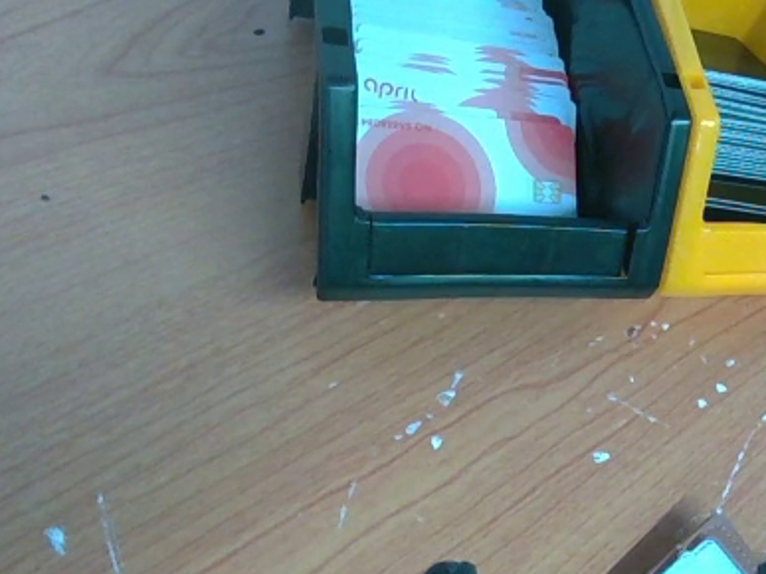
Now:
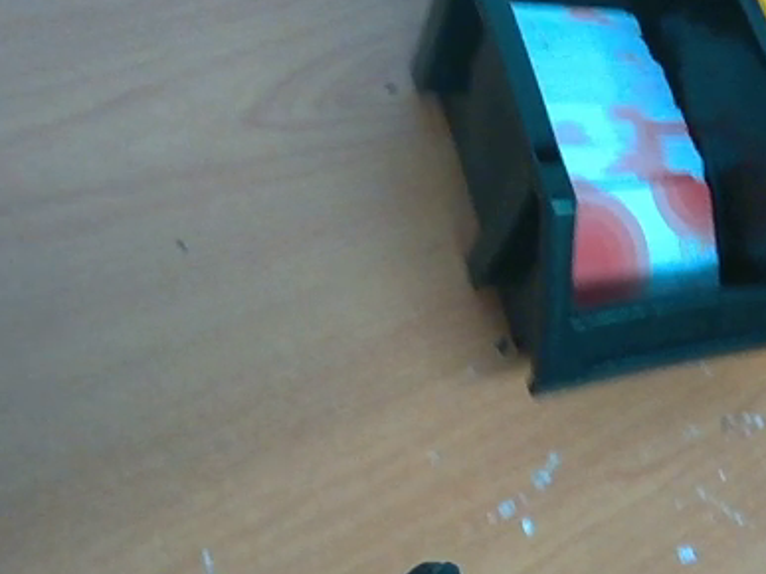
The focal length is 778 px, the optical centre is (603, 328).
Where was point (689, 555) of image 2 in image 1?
[605, 458]
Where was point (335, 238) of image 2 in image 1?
[212, 181]
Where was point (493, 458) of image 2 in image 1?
[396, 381]
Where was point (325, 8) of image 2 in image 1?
out of view
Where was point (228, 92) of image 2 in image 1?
[83, 44]
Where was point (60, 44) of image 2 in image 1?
out of view
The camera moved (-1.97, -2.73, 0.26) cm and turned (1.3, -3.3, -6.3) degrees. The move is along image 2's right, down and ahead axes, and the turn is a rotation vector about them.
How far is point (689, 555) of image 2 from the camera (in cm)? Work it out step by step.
Same point in image 1: (605, 458)
Lens distortion: small
Without the rotation = (605, 458) rotated by (-1.3, 3.3, 6.3) degrees = (635, 478)
Shift in y = 478 - 555 = -77 px
Pixels from centre = 478 - 328 = 150 px
Depth = (focal length * move down - pixels from centre * move ahead) / shift = (778 * (-2.73) - 150 * 0.26) / (-77) = (-2123.94 - 39) / (-77) = -2162.94 / (-77) = 28.1 cm
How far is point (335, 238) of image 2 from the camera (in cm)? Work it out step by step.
Same point in image 1: (212, 181)
Lens distortion: small
Without the rotation = (212, 181) rotated by (-1.3, 3.3, 6.3) degrees = (285, 164)
Shift in y = 164 - 238 = -74 px
Pixels from centre = 164 - 328 = -164 px
Depth = (focal length * move down - pixels from centre * move ahead) / shift = (778 * (-2.73) - (-164) * 0.26) / (-74) = (-2123.94 - (-42.64)) / (-74) = -2081.3 / (-74) = 28.1 cm
